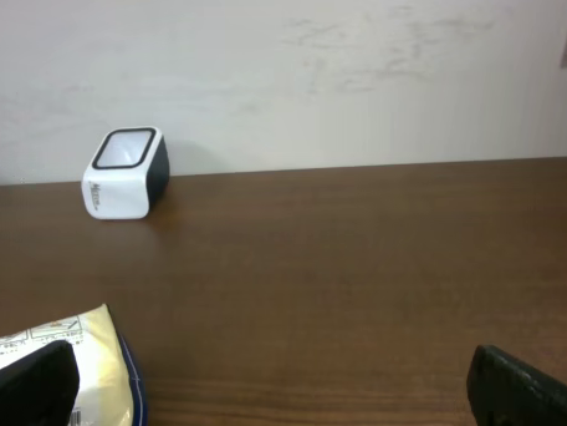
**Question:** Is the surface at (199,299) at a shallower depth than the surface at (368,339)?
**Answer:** nope

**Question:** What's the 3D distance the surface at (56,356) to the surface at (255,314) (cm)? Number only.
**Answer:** 28.0

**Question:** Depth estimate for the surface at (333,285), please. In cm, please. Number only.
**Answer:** 38.5

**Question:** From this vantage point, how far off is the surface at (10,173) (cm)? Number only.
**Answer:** 67.0

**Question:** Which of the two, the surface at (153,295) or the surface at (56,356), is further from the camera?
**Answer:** surface at (153,295)

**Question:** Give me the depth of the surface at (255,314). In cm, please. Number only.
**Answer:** 35.8

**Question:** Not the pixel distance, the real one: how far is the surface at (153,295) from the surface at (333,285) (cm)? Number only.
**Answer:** 17.6

